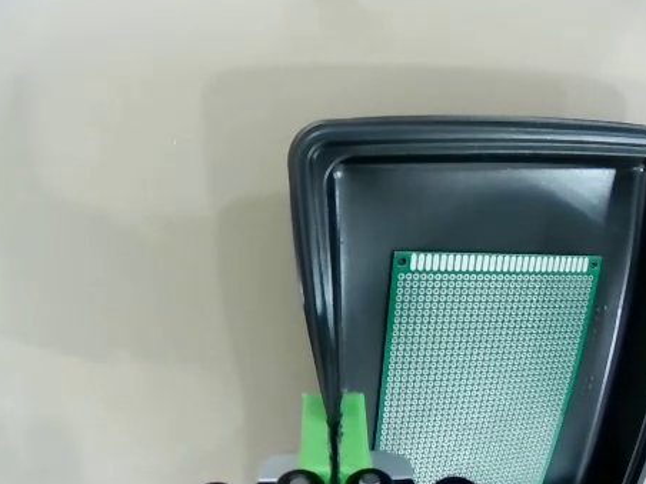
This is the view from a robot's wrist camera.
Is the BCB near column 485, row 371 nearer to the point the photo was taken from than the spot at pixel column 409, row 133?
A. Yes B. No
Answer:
B.
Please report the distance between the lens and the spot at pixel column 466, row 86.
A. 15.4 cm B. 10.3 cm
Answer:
A.
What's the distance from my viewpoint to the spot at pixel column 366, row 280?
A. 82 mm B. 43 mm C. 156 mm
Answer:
C.
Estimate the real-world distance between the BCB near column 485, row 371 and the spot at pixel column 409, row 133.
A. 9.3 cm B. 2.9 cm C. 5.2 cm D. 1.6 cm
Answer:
A.
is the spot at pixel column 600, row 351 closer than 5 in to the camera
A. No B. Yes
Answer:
A.
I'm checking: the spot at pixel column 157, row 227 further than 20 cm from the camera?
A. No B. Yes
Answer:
A.
